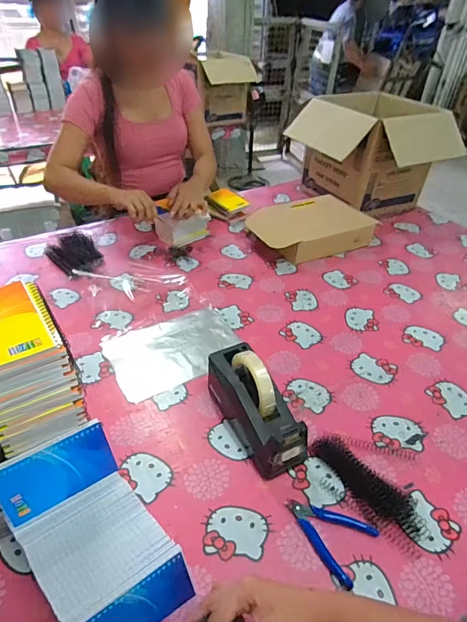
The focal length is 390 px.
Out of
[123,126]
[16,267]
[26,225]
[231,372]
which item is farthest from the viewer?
[26,225]

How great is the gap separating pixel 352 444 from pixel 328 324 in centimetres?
31.0

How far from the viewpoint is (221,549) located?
48.7 cm

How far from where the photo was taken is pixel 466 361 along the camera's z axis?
2.573 ft

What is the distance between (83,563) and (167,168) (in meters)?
1.126

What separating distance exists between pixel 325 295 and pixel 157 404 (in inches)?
19.64

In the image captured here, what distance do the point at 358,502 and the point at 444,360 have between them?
0.390 meters

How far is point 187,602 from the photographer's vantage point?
439 mm

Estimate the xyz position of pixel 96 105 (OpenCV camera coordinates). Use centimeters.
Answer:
(-37.9, -56.3, 109.1)

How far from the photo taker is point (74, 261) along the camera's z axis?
3.252 feet

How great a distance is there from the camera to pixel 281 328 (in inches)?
33.34

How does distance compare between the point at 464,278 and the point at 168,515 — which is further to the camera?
the point at 464,278

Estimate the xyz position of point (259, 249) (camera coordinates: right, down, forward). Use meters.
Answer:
(0.073, -0.174, 1.124)

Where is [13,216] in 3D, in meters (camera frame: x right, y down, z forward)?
(-1.245, -0.532, 2.173)

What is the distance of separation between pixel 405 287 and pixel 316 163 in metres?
0.588

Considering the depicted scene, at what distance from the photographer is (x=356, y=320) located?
0.879m

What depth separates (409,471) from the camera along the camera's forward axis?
1.952 feet

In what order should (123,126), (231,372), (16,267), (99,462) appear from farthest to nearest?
(123,126) → (16,267) → (231,372) → (99,462)

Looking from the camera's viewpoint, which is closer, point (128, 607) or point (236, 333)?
point (128, 607)

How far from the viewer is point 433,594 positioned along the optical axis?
0.465 m

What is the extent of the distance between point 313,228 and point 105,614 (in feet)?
2.977

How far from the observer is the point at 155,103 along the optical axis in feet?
3.893
